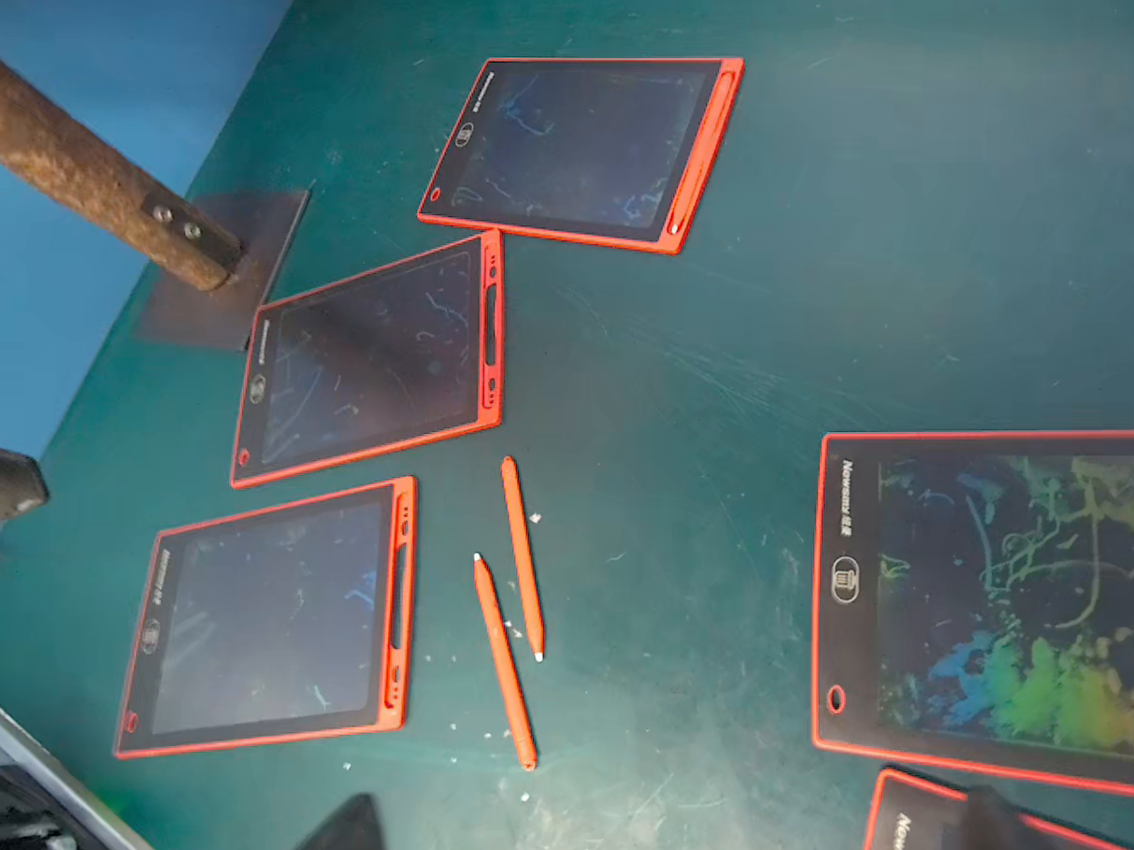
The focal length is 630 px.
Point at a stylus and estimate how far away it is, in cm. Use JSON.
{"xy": [481, 574], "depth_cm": 37.4}
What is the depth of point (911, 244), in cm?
35.9
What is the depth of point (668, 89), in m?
0.449
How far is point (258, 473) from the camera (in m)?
0.458
